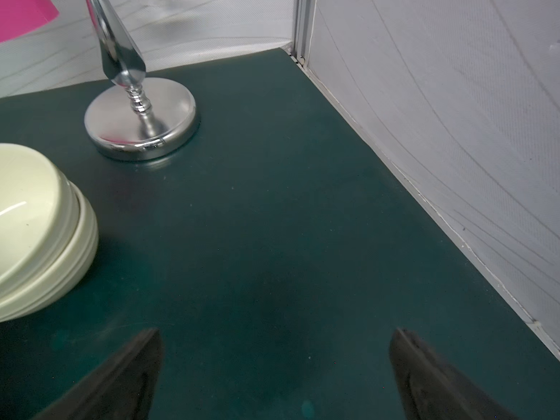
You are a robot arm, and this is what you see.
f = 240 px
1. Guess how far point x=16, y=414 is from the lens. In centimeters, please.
16.9
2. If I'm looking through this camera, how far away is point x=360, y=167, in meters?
0.352
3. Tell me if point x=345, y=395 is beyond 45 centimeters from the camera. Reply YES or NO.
NO
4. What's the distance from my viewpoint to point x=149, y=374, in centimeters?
8.7
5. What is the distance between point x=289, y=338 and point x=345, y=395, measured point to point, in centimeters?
5.8
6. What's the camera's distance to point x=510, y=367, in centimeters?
23.0
